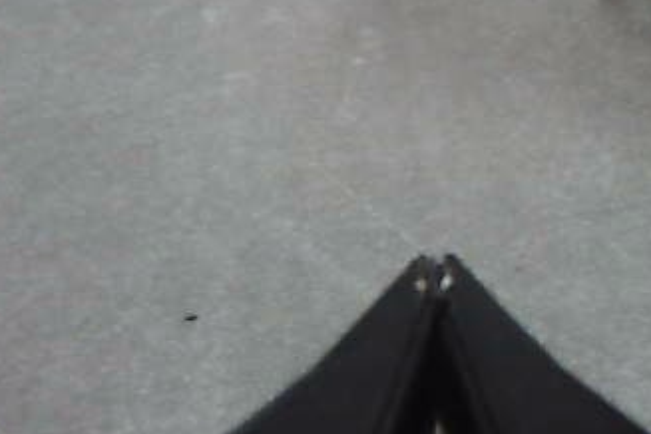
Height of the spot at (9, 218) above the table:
0.0cm
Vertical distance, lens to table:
20.3cm
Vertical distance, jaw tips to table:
10.5cm
